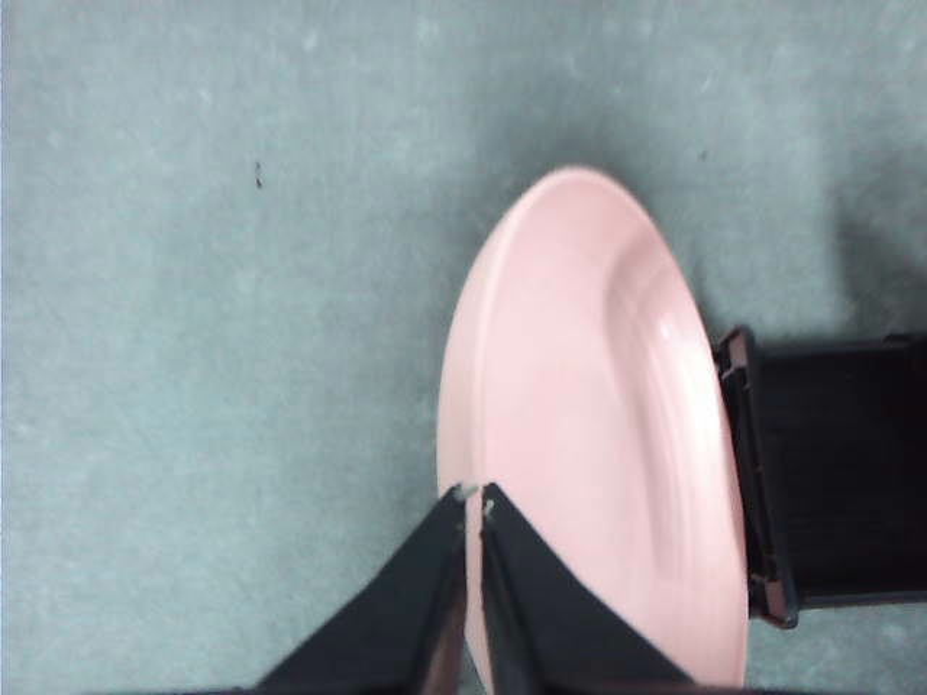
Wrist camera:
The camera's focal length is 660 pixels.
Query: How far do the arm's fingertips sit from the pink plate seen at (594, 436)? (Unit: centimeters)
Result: about 12.8 cm
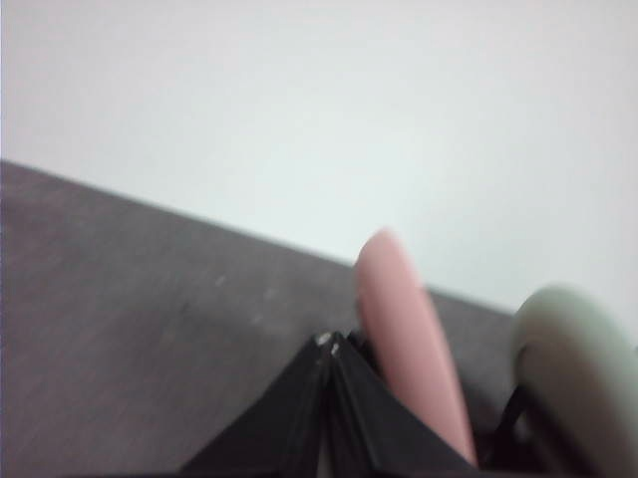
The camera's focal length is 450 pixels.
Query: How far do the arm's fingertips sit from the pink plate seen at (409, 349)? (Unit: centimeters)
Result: about 9.7 cm
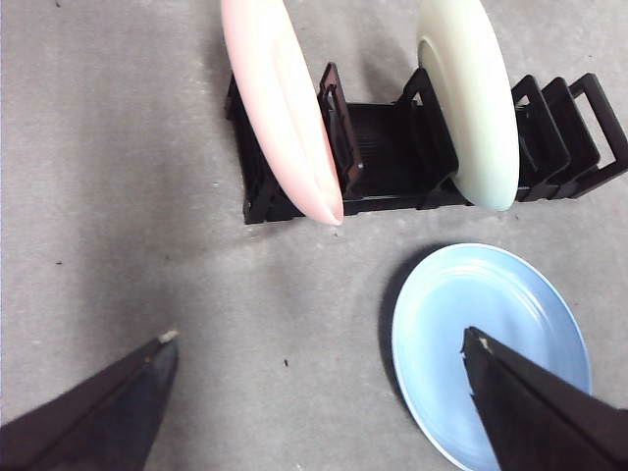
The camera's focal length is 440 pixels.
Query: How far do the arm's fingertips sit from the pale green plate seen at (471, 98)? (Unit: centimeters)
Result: about 24.4 cm
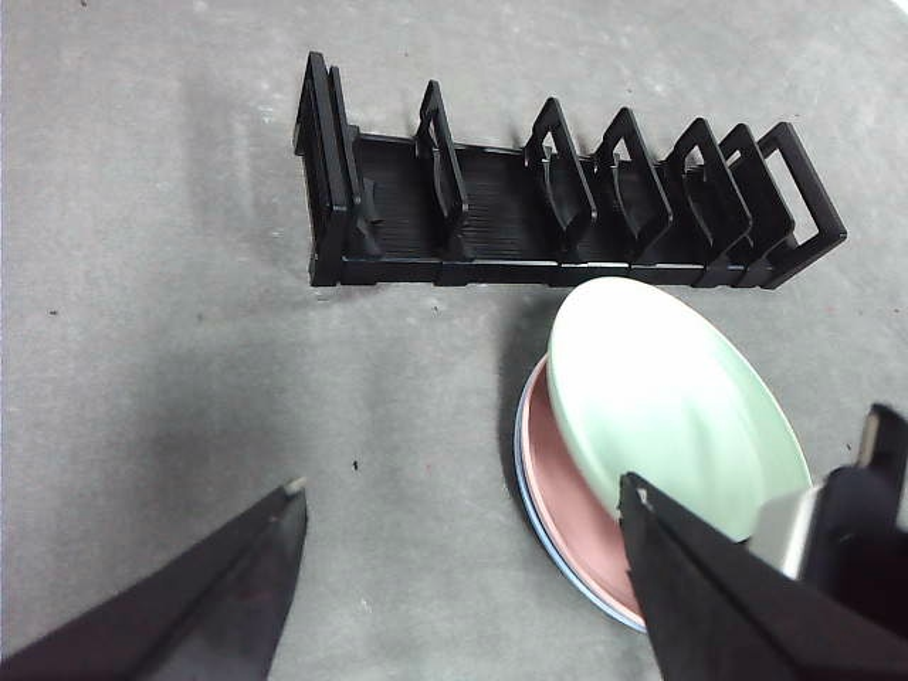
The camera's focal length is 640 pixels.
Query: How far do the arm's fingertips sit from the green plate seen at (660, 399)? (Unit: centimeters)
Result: about 31.1 cm
